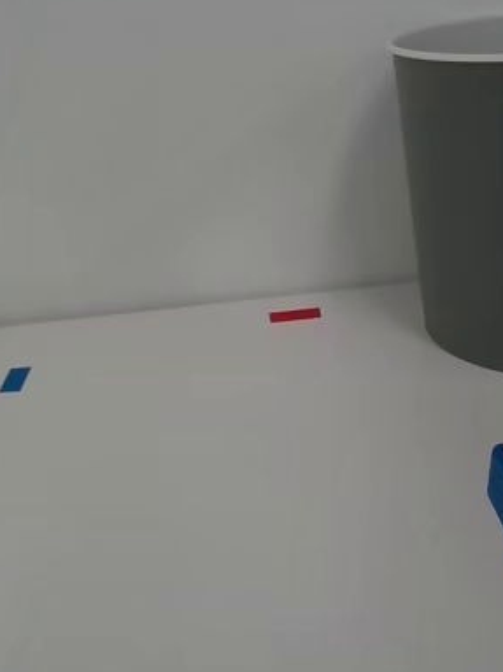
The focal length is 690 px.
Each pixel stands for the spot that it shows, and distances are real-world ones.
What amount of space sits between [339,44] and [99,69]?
0.199m

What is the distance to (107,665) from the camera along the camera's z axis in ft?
1.096

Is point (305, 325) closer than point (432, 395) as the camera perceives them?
No

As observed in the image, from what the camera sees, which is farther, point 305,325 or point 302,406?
point 305,325

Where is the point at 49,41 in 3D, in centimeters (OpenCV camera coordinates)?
(-16.3, -23.8, 53.4)

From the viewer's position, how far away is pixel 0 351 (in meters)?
0.617

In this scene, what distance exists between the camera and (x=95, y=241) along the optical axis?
626 millimetres

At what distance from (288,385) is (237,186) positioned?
0.192 metres

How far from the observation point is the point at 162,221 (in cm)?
62.0

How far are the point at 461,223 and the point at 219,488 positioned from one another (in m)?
0.234

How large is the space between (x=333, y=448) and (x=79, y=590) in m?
0.177

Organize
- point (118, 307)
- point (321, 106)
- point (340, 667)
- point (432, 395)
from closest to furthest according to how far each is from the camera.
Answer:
1. point (340, 667)
2. point (432, 395)
3. point (321, 106)
4. point (118, 307)

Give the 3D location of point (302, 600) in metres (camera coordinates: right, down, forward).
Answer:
(0.025, 0.131, 0.356)

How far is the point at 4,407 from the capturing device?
1.749ft

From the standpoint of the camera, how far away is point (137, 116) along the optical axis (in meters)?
0.567

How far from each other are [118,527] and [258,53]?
1.238 ft

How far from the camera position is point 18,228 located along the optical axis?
0.616 metres

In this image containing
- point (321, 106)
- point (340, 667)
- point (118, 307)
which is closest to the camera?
point (340, 667)

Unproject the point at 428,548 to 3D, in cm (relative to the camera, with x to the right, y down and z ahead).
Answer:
(9.4, 11.2, 37.8)

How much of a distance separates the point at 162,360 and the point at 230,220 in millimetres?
145

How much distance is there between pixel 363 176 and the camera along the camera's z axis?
0.611 metres

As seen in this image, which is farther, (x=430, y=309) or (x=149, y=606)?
(x=430, y=309)

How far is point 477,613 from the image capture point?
342 mm
